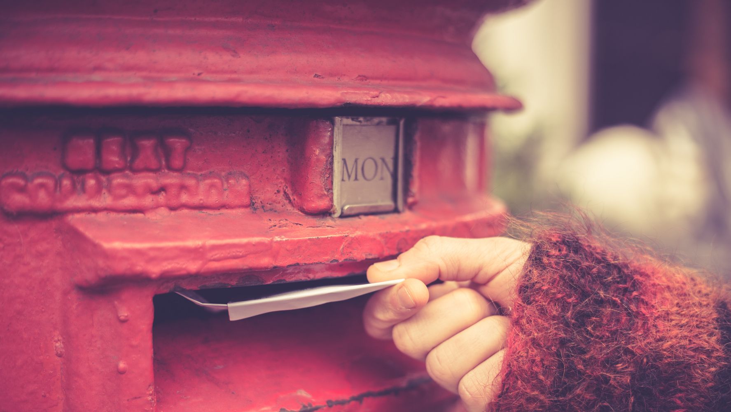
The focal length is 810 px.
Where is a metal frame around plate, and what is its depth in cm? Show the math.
Position in the image: (339, 167)
Endpoints: (365, 213), (367, 117)
Size in the image = sqrt((367 - 365)^2 + (213 - 117)^2) = 96 px
Real size ≈ 6.3 cm
Depth = focal length * real size / size in the image = 810 * 6.3 / 96 = 53.2 cm
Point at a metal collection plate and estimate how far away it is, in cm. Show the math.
Position in the image: (367, 165)
Endpoints: (365, 213), (370, 117)
Size in the image = sqrt((370 - 365)^2 + (213 - 117)^2) = 96 px
Real size ≈ 6.4 cm
Depth = focal length * real size / size in the image = 810 * 6.4 / 96 = 54.0 cm
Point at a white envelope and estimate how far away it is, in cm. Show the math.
Position in the image: (288, 298)
Endpoints: (178, 294), (402, 281)
Size in the image = sqrt((402 - 178)^2 + (294 - 281)^2) = 224 px
Real size ≈ 13.7 cm
Depth = focal length * real size / size in the image = 810 * 13.7 / 224 = 49.5 cm
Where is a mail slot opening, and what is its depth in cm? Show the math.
Position in the image: (258, 298)
Endpoints: (155, 307), (385, 285)
Size in the image = sqrt((385 - 155)^2 + (307 - 285)^2) = 231 px
Real size ≈ 15.1 cm
Depth = focal length * real size / size in the image = 810 * 15.1 / 231 = 52.9 cm
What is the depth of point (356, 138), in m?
0.527
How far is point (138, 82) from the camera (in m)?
0.461
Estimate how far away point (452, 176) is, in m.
0.633
